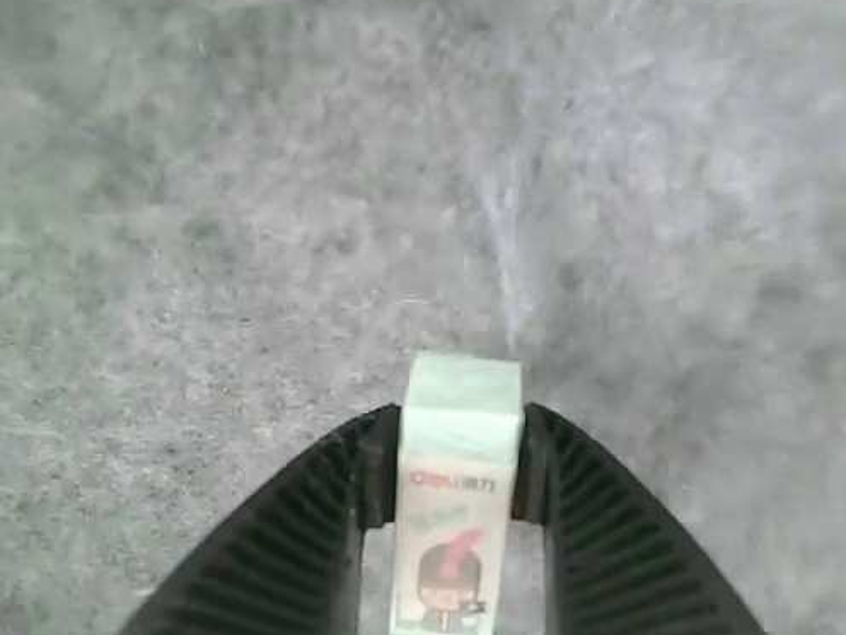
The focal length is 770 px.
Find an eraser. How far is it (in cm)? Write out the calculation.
Location: (463, 526)
Endpoints: (397, 527), (505, 539)
Span in pixels = √((505 − 397)² + (539 − 527)²) = 109 px
Actual span ≈ 1.8 cm
Distance = focal length × actual span ÷ span in pixels = 770 × 1.8 ÷ 109 = 12.7 cm
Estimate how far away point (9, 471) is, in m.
0.17
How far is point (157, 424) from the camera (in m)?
0.17
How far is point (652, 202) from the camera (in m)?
0.16
